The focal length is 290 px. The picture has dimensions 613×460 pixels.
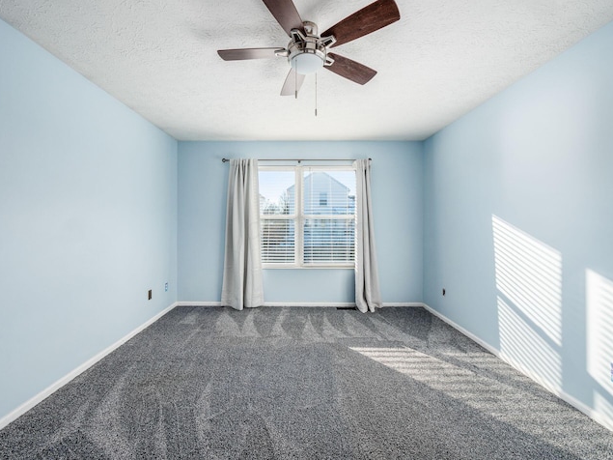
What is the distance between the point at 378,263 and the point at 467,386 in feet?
6.88

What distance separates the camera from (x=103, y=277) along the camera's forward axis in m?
2.60

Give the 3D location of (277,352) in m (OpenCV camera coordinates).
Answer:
(-0.27, 1.15, 2.70)

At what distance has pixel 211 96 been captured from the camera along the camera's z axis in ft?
8.66

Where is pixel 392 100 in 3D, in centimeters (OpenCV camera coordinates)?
(82, -124, 274)

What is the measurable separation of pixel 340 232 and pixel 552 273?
2.47 meters

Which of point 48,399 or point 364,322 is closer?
point 48,399

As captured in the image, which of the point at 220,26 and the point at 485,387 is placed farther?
the point at 485,387

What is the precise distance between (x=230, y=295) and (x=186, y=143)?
2.25 meters

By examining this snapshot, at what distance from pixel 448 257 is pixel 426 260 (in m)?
0.59

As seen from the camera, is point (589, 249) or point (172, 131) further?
point (172, 131)

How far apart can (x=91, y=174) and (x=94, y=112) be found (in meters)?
0.53

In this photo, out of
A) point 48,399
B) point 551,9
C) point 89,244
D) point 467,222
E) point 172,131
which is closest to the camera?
point 551,9

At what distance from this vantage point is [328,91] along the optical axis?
2.56m

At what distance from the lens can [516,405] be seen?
1.91 m

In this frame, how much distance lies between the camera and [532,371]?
2.22 meters

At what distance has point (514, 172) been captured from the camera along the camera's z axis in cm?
242

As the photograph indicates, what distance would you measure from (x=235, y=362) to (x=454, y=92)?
3.08 m

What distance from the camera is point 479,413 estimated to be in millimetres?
1832

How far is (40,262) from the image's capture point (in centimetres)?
194

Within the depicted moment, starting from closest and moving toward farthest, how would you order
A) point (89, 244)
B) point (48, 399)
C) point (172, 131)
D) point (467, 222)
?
1. point (48, 399)
2. point (89, 244)
3. point (467, 222)
4. point (172, 131)

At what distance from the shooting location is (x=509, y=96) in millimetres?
2447

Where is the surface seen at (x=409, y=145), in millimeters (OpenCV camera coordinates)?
(1483, -1213, 4112)
